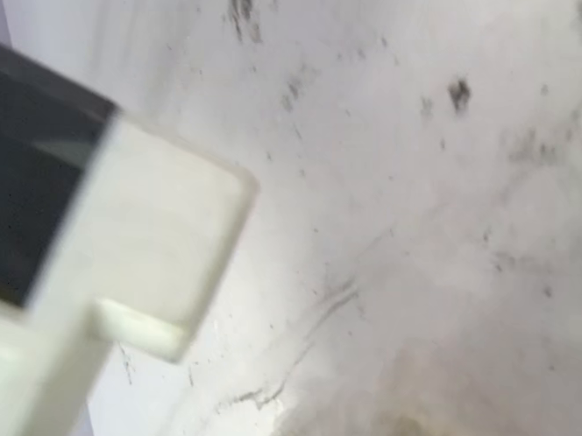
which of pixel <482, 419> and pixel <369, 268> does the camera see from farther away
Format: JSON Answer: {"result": "pixel <369, 268>"}
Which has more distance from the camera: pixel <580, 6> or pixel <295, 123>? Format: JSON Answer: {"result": "pixel <295, 123>"}
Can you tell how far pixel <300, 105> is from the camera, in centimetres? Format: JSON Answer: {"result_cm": 17.8}
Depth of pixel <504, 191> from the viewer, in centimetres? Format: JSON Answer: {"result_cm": 11.3}
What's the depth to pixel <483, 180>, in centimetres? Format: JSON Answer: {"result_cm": 11.8}
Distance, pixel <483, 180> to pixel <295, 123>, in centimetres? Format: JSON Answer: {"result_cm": 7.5}
